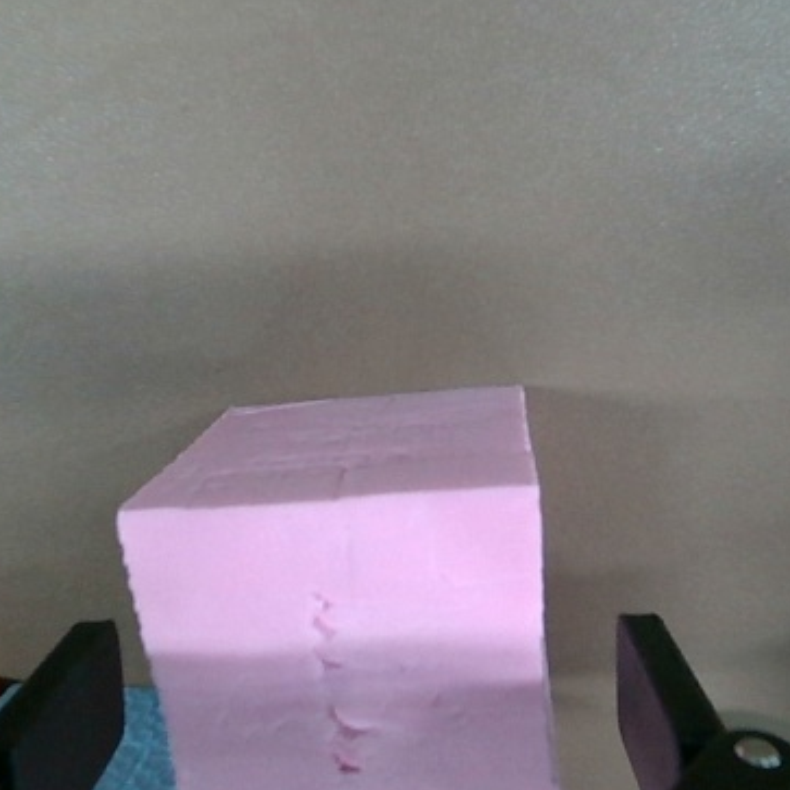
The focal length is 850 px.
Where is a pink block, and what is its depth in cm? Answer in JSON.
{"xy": [347, 614], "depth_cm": 12.4}
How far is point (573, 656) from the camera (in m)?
0.19
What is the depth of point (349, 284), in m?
0.17
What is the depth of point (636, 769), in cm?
13.5
